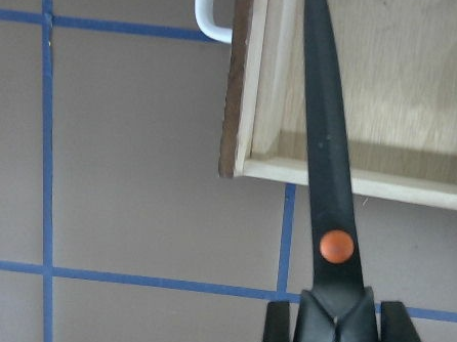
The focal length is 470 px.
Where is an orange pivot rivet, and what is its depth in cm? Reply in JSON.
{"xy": [337, 244], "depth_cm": 14.7}
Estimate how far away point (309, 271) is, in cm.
46.2
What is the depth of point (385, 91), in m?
0.312
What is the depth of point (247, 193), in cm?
45.4
